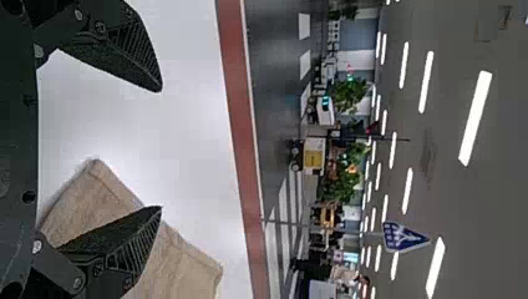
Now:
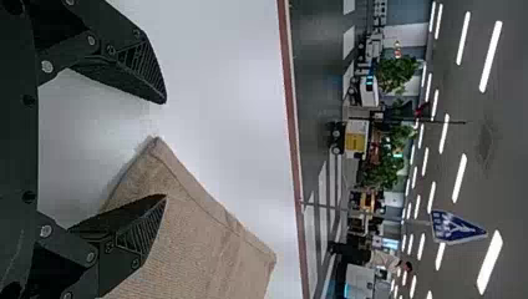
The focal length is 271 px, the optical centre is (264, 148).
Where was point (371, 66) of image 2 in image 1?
[327, 87]
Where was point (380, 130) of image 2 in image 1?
[337, 147]
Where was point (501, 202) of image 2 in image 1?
[441, 211]
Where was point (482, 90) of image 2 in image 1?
[421, 111]
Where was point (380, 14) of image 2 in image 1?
[333, 40]
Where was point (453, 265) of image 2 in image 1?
[406, 274]
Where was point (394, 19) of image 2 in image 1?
[346, 45]
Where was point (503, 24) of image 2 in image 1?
[434, 54]
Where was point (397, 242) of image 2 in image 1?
[357, 255]
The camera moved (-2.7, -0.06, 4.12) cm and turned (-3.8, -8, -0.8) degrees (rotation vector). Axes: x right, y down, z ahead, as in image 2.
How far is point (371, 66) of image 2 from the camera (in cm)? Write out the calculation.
Same point in image 1: (327, 87)
Lens distortion: small
Without the rotation = (327, 87) rotated by (3.8, 8, 0.8) degrees = (371, 66)
Shift in x = 371 - 371 = 0 px, too small to triangulate
Depth ~ 835.7 cm
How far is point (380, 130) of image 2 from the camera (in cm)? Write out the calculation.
Same point in image 1: (337, 147)
Lens distortion: small
Without the rotation = (337, 147) rotated by (3.8, 8, 0.8) degrees = (380, 130)
Shift in x = 380 - 380 = 0 px, too small to triangulate
Depth ~ 1209.9 cm
